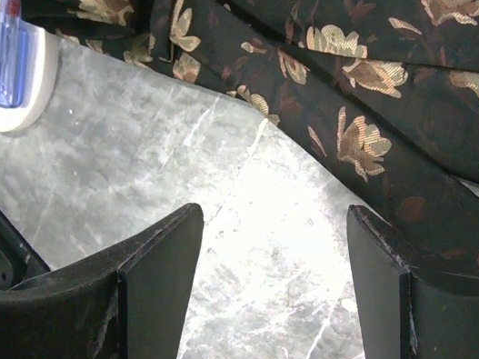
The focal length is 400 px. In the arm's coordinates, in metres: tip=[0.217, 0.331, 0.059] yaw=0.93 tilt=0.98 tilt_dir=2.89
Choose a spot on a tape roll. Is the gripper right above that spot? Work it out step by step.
Tape roll: pixel (2, 120)
Spot straight below the gripper: (326, 203)
Gap right in the image: about -0.271 m
Gap up in the image: about 0.055 m
Image right, in the arm's axes = (cos(yaw), sin(yaw)) = (cos(0.93), sin(0.93)) = (0.598, 0.802)
Image up, in the arm's axes = (-sin(yaw), cos(yaw)) = (-0.802, 0.598)
Move = gap right * image right + gap up * image up = -0.271 * (0.598, 0.802) + 0.055 * (-0.802, 0.598) = (-0.206, -0.184) m
Goal = tip + move = (0.217, 0.331) + (-0.206, -0.184) = (0.011, 0.147) m
Length of the move = sqrt((-0.206)^2 + (-0.184)^2) = 0.276 m
Lined up (within 0.02 m)? 0.276 >= 0.02, so no
